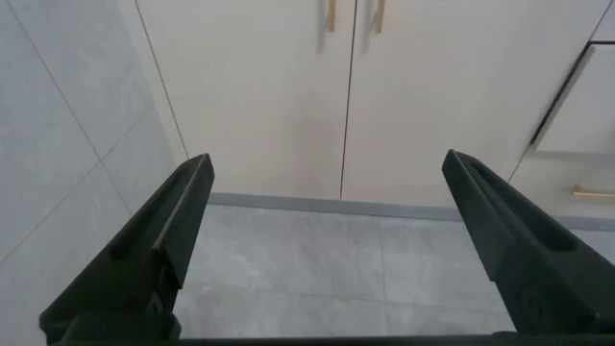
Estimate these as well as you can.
Input: Okay, how far behind the cabinet doors @ [260, 86] does the spot at pixel [285, 261] sit?
Output: About 21.4 cm.
Input: Okay, how far behind the spot at pixel [104, 59] does the spot at pixel [307, 215] sit?
Output: About 43.7 cm.
Input: Okay, how far behind the spot at pixel [268, 21] does the spot at pixel [274, 226] sit?
Output: About 38.5 cm.
Input: Okay, how far behind the spot at pixel [362, 171] does the spot at pixel [270, 216] sit?
Output: About 17.1 cm.
Input: how far away is the cabinet doors @ [260, 86] from the spot at pixel [307, 215]
Output: About 45.2 cm.
Input: So how far is the spot at pixel [270, 216] from the spot at pixel [362, 171]?
Output: About 33.5 cm.
